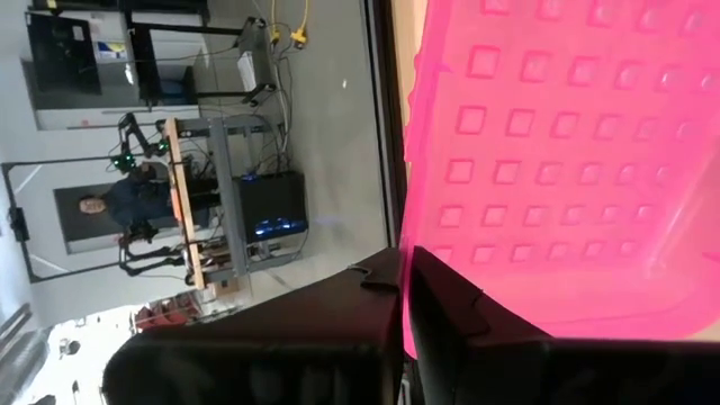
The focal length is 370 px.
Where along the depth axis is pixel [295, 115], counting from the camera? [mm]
Approx. 2753 mm.
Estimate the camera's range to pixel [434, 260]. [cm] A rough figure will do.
Approx. 10 cm.
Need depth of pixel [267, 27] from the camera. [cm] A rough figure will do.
Approx. 294 cm.
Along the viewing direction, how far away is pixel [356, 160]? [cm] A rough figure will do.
Approx. 212 cm.
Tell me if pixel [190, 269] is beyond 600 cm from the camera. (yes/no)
No.
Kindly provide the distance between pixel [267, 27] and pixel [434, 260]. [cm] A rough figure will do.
Approx. 330 cm.
